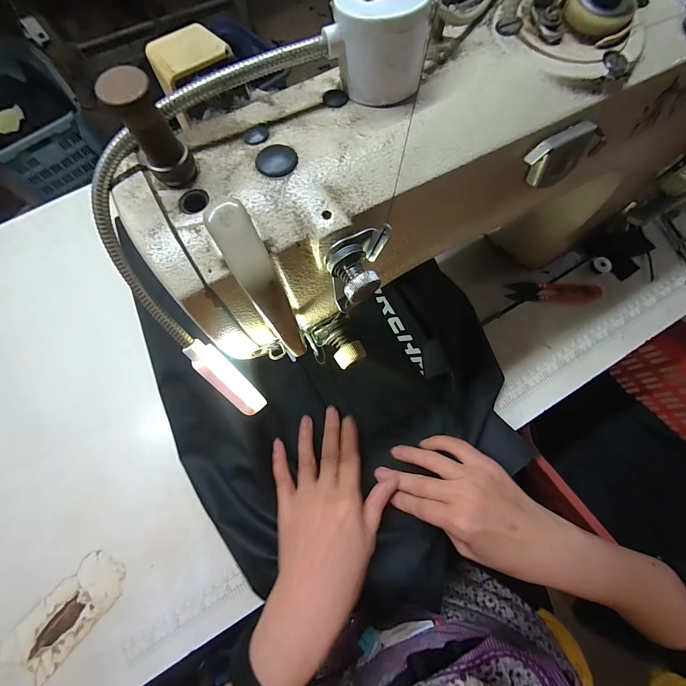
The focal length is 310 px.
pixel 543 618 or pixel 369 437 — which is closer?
pixel 369 437

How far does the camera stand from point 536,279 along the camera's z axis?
14.78 inches

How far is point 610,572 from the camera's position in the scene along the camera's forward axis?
23.3 centimetres

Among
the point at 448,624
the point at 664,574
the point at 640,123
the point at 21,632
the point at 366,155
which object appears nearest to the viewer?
the point at 366,155

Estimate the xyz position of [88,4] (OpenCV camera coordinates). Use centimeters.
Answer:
(-137.3, -182.4, 167.4)

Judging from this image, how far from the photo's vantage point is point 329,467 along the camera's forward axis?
0.940 ft

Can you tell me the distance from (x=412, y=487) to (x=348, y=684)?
296mm

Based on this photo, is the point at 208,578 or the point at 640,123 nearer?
the point at 640,123

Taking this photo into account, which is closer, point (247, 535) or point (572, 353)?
point (247, 535)

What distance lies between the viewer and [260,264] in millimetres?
92

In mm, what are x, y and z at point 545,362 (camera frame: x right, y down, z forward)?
(226, 21, 347)

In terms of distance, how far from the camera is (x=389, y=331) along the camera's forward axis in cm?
35.5

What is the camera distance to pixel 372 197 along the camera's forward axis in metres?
0.125

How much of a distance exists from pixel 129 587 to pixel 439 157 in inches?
16.36

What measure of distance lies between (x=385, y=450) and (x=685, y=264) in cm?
42.6

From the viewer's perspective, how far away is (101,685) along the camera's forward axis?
26.9 cm

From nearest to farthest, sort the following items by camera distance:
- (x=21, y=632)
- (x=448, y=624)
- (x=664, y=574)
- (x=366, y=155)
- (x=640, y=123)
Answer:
(x=366, y=155)
(x=640, y=123)
(x=664, y=574)
(x=21, y=632)
(x=448, y=624)

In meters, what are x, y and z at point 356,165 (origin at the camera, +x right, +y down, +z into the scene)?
(0.005, -0.071, 0.124)

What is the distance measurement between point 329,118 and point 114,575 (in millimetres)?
406

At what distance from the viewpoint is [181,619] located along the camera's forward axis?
0.280 meters

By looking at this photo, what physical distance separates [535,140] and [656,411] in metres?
0.887

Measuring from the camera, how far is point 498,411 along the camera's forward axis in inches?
13.03

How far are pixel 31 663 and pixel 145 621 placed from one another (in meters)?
0.101
